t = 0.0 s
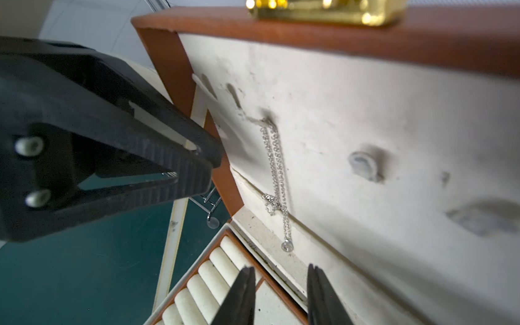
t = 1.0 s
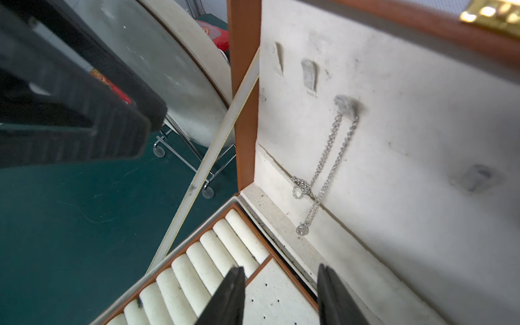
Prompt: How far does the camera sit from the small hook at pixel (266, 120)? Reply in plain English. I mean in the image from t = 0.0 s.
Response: From the lens, the small hook at pixel (266, 120) is about 10.1 cm away.

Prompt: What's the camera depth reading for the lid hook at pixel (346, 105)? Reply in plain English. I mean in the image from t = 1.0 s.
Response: The depth of the lid hook at pixel (346, 105) is 10.1 cm.

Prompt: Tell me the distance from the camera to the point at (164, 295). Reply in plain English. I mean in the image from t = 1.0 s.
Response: The point at (164, 295) sits 18.6 cm from the camera.

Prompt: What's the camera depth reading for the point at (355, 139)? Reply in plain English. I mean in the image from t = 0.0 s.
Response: The point at (355, 139) is at a depth of 6.6 cm.

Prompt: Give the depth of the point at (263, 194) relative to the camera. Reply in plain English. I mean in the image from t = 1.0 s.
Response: Relative to the camera, the point at (263, 194) sits at a depth of 22.0 cm.

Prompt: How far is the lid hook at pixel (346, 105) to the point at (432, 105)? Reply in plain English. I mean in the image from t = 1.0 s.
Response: The Euclidean distance from the lid hook at pixel (346, 105) to the point at (432, 105) measures 3.6 cm.

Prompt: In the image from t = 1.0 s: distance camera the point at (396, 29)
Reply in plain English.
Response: Relative to the camera, the point at (396, 29) sits at a depth of 7.1 cm.

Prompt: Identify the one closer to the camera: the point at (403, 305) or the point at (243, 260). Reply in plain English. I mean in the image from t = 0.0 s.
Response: From the camera's viewpoint, the closer of the point at (403, 305) and the point at (243, 260) is the point at (403, 305).

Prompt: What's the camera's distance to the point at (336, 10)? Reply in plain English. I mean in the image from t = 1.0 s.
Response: The estimated depth of the point at (336, 10) from the camera is 8.5 cm.

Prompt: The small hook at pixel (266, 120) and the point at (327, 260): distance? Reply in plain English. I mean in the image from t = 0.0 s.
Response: The straight-line distance between the small hook at pixel (266, 120) and the point at (327, 260) is 9.5 cm.

